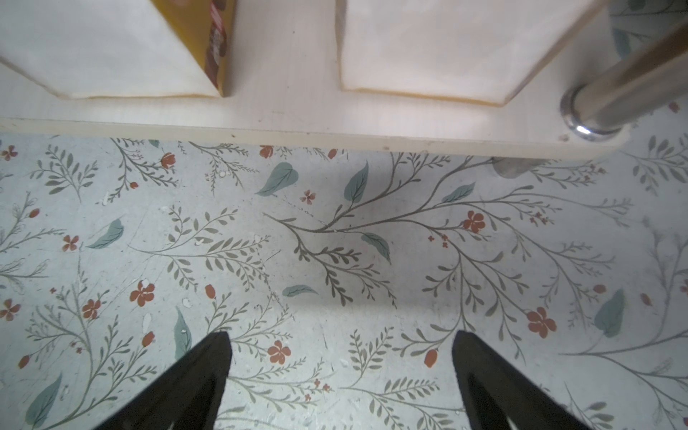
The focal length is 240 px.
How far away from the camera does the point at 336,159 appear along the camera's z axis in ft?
0.631

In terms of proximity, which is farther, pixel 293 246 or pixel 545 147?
pixel 293 246

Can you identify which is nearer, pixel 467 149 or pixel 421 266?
pixel 467 149

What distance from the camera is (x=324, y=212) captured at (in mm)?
184

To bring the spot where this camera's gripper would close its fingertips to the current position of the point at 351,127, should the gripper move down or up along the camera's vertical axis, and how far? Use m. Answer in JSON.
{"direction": "up", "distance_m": 0.091}

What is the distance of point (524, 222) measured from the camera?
0.596ft

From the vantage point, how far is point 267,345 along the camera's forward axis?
0.166 metres

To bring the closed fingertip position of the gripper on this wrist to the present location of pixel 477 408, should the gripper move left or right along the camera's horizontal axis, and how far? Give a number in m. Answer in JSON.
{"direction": "right", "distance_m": 0.046}

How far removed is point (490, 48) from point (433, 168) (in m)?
0.102

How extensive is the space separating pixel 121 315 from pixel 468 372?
0.219 m

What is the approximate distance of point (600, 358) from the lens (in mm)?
163

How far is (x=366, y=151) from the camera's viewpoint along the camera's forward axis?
0.193 m

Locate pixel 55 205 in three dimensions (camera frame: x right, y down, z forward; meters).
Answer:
(-0.221, -0.004, 0.187)

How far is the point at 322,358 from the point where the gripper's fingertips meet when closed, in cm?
8.2

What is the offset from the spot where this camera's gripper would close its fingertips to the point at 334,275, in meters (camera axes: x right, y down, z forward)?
(-0.005, -0.007, 0.080)

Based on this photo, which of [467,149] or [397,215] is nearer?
[467,149]

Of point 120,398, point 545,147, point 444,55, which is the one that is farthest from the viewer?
point 120,398

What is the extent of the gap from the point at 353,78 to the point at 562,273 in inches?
7.63

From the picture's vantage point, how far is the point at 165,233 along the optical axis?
0.596 feet

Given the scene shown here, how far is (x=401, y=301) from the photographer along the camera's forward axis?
171mm

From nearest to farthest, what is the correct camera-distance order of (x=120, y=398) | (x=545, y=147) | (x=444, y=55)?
(x=444, y=55) → (x=545, y=147) → (x=120, y=398)

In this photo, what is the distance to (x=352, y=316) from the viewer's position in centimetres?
16.9

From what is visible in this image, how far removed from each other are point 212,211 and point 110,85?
9.1 centimetres

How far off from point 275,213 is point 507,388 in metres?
0.158

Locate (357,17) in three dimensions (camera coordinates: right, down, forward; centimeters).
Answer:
(0.6, -6.6, 8.8)

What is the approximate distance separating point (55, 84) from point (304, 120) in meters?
0.118

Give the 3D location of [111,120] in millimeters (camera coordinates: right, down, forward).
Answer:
(-121, -44, 127)
